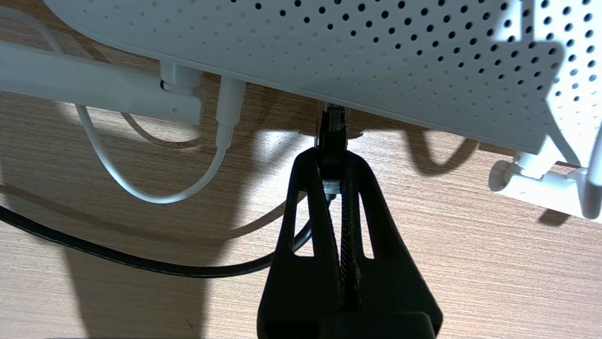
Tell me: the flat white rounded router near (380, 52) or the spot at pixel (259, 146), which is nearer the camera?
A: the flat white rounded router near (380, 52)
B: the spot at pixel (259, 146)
A
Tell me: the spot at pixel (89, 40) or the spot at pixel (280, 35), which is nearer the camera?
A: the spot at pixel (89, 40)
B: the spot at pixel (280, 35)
B
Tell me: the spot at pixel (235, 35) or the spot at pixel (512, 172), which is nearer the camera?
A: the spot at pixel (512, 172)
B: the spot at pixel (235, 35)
B
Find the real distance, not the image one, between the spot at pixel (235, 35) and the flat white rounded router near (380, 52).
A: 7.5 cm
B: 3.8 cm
B
